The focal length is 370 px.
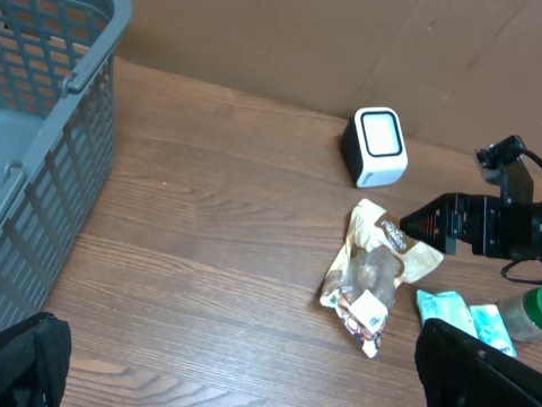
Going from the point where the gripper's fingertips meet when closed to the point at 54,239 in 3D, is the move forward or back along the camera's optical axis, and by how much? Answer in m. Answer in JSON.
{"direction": "forward", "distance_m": 0.300}

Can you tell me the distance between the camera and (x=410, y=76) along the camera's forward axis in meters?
0.672

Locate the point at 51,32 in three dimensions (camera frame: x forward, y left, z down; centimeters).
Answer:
(42.8, 27.1, -21.2)

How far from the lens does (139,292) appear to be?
0.501 metres

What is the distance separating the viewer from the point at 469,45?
61.1 cm

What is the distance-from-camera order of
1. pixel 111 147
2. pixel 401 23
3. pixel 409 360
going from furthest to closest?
pixel 401 23 > pixel 409 360 > pixel 111 147

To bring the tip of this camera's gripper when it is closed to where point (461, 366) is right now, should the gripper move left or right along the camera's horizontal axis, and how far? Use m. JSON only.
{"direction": "right", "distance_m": 0.049}

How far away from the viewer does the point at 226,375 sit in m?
0.478

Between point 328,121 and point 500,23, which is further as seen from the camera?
point 328,121

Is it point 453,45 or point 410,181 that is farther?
point 410,181

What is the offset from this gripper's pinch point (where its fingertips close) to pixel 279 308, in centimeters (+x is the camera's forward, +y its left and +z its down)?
(44.6, -2.1, 11.9)

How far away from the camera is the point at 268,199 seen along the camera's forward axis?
0.630 metres

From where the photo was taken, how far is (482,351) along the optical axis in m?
0.078

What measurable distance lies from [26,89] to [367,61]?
1.841 feet

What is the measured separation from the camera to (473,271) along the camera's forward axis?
0.657m

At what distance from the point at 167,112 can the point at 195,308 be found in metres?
0.365

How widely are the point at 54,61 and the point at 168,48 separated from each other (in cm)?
28.1

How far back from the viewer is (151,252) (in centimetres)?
53.3

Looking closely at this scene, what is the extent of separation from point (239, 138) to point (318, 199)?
18.3cm

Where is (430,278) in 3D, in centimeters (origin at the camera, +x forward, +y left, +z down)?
(62.9, -26.3, 12.4)

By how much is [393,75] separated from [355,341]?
1.515ft

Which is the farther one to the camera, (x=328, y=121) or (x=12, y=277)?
(x=328, y=121)

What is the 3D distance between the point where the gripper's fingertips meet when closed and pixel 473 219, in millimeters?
391

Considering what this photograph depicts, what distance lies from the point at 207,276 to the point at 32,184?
0.955 ft

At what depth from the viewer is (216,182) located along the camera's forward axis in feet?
2.039

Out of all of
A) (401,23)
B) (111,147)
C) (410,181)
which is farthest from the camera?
(410,181)

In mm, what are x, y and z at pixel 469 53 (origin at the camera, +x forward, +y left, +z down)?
(622, -321, -244)
